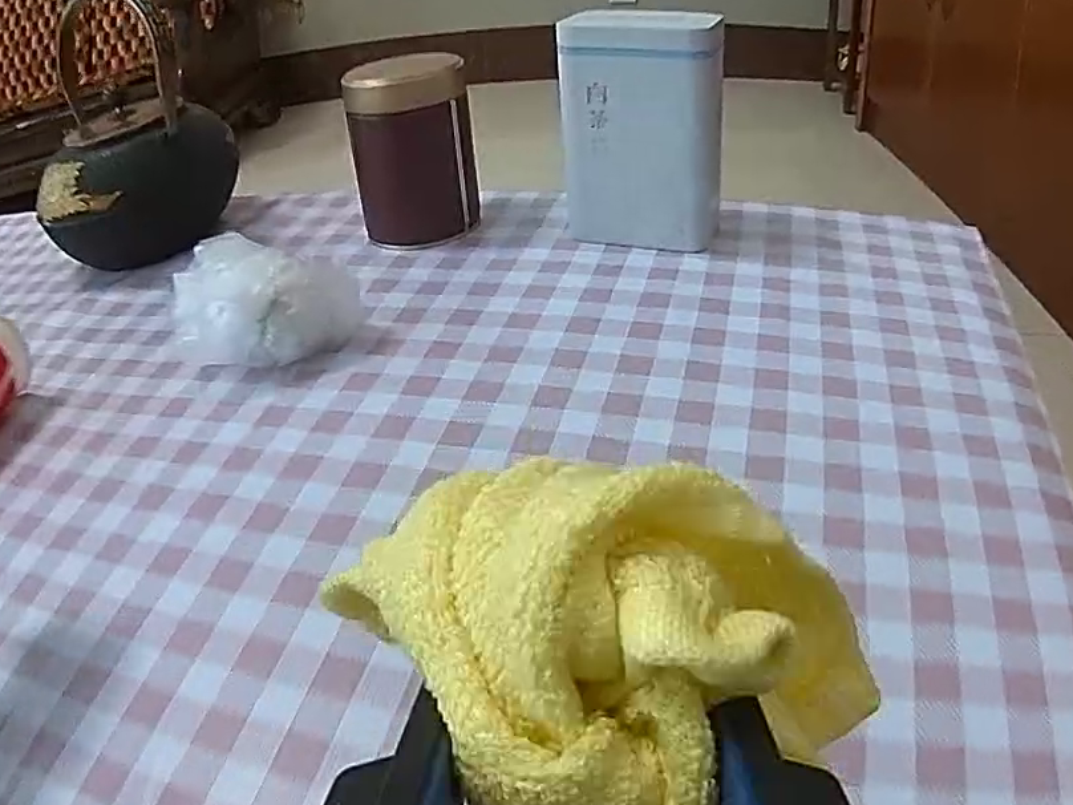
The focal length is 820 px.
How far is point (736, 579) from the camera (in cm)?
11.5
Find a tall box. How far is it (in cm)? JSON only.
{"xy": [640, 132], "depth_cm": 38.7}
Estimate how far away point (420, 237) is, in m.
0.444
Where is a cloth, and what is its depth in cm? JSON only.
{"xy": [614, 636], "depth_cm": 10.4}
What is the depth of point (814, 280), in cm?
39.7
